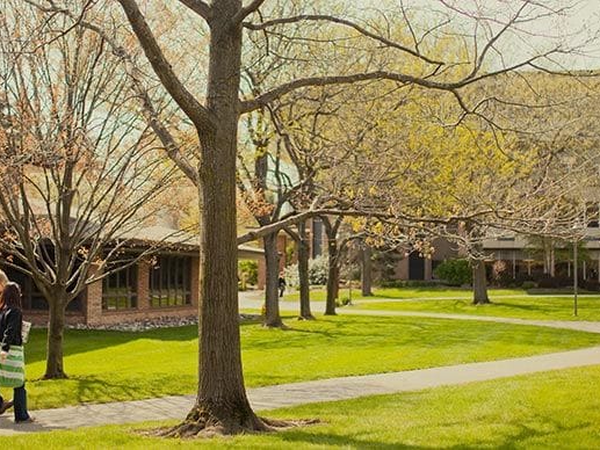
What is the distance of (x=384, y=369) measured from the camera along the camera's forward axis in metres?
16.6

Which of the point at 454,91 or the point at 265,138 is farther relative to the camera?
the point at 265,138

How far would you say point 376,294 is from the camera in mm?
56711

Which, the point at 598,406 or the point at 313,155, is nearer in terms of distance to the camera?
the point at 598,406

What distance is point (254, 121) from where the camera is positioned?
27.9 metres

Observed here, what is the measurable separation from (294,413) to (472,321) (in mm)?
20736

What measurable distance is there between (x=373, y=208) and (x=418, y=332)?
1405cm

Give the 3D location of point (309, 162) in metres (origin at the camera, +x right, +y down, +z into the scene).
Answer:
(0.21, -1.39, 18.68)

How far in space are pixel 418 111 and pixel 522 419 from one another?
10395 millimetres

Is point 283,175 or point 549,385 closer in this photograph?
point 549,385

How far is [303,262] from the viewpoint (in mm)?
32041

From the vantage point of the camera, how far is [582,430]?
9.02m

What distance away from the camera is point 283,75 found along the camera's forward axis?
2596 centimetres

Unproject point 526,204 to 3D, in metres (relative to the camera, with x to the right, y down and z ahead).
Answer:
(3.20, -0.29, 11.84)

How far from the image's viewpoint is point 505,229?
11.3 m

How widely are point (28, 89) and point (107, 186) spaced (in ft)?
7.87

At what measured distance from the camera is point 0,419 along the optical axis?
425 inches

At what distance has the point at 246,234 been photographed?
36.3 ft

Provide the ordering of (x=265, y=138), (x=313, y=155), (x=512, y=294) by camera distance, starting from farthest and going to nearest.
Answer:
(x=512, y=294), (x=265, y=138), (x=313, y=155)

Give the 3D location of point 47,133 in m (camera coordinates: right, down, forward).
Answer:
(-4.21, -1.52, 13.79)

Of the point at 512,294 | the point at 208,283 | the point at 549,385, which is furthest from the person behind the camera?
the point at 512,294

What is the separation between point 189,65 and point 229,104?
386 inches

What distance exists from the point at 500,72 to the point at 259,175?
1967 cm
